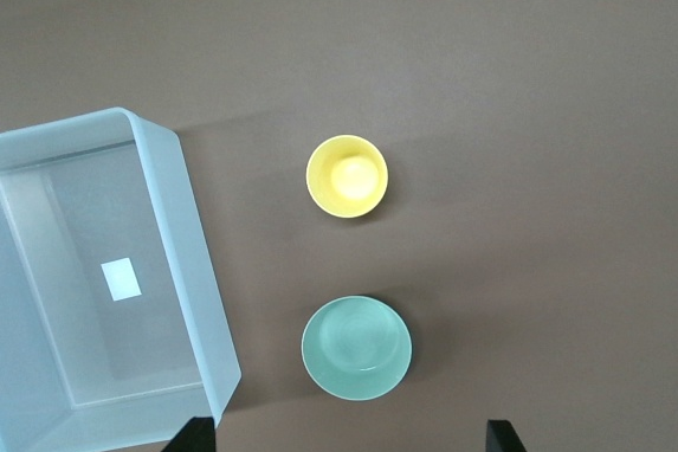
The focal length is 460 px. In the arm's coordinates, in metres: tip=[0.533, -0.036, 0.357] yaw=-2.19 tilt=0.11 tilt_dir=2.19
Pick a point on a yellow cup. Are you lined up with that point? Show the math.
Yellow cup: at (346, 176)
Going straight down, the gripper lands at: (384, 247)
Error right in the image ≈ -0.041 m
Error up in the image ≈ 0.080 m
Image right, in the arm's axes = (cos(yaw), sin(yaw)) = (cos(-2.19), sin(-2.19)) = (-0.580, -0.814)
Image up, in the arm's axes = (-sin(yaw), cos(yaw)) = (0.814, -0.580)
Move = error right × image right + error up × image up = -0.041 × (-0.580, -0.814) + 0.080 × (0.814, -0.580) = (0.089, -0.013) m
Target = tip + move = (0.533, -0.036) + (0.089, -0.013) = (0.622, -0.049) m
Length of the move = √(0.089² + (-0.013)²) = 0.090 m
Lined up (within 0.02 m)? 0.090 ≥ 0.02, so no
